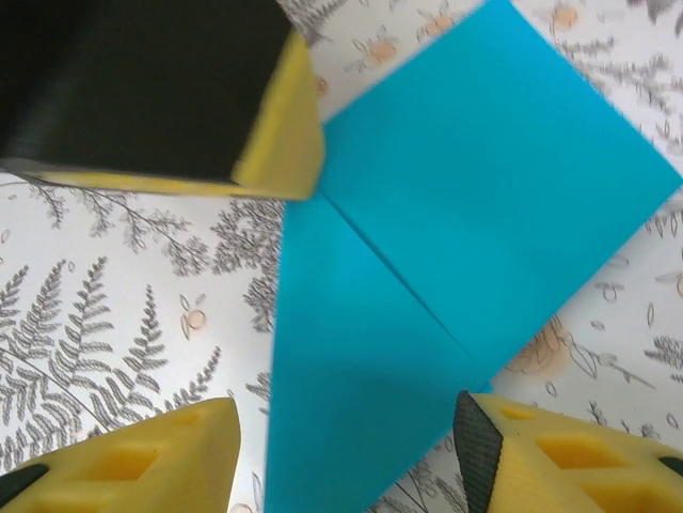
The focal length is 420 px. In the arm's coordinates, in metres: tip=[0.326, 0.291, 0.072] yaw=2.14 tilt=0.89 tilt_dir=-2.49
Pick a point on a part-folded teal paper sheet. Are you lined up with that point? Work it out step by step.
Part-folded teal paper sheet: at (454, 213)
Going straight down, the gripper lands at: (361, 424)
Gap right in the image ≈ 0.033 m
Gap up in the image ≈ 0.062 m
Image right, in the arm's axes = (cos(yaw), sin(yaw)) = (cos(2.14), sin(2.14)) = (-0.539, 0.842)
Image up, in the arm's axes = (-sin(yaw), cos(yaw)) = (-0.842, -0.539)
Move = gap right · image right + gap up · image up = 0.033 · (-0.539, 0.842) + 0.062 · (-0.842, -0.539) = (-0.070, -0.006) m
New position = tip + move = (0.326, 0.291) + (-0.070, -0.006) = (0.256, 0.285) m
Length of the move = √((-0.070)² + (-0.006)²) = 0.070 m
Lined up (within 0.02 m)? 0.070 ≥ 0.02, so no
